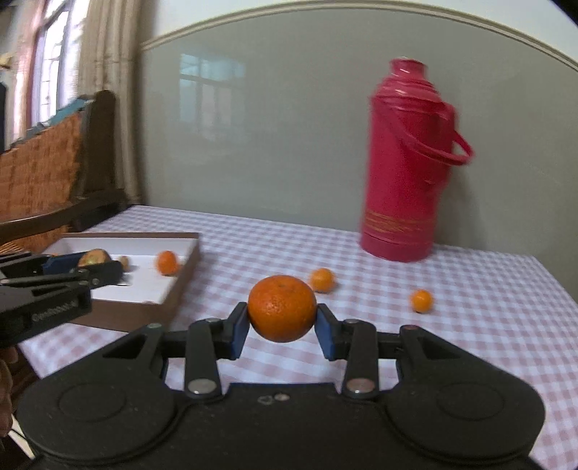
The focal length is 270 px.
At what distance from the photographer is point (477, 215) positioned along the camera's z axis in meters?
0.492

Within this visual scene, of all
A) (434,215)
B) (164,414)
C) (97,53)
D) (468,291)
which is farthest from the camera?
(97,53)

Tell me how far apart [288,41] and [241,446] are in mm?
689

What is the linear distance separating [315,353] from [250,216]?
1.623 ft

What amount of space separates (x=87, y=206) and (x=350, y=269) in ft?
2.295

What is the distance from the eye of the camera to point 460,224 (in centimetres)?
51.4

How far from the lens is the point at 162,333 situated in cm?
8.4

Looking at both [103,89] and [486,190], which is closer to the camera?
[486,190]

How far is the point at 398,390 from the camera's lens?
0.172ft

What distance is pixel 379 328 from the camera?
0.294 metres

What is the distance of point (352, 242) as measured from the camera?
527 mm

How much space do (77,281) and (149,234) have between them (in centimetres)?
32.4

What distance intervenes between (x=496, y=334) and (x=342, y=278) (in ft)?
0.817

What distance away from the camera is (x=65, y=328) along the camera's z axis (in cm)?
25.3

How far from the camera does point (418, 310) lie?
0.308 m

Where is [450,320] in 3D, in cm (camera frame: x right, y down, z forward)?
(22.0, 9.9, 29.3)

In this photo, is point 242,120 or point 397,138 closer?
point 397,138

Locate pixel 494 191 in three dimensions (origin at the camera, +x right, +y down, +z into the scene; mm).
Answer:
(477, -122, 457)

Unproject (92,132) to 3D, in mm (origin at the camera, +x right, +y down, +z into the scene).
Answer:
(-573, -338, 609)

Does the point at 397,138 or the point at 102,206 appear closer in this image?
the point at 397,138

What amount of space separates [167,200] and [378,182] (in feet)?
2.073

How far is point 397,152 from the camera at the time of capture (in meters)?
0.391

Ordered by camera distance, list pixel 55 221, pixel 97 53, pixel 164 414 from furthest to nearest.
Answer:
pixel 97 53 > pixel 55 221 > pixel 164 414
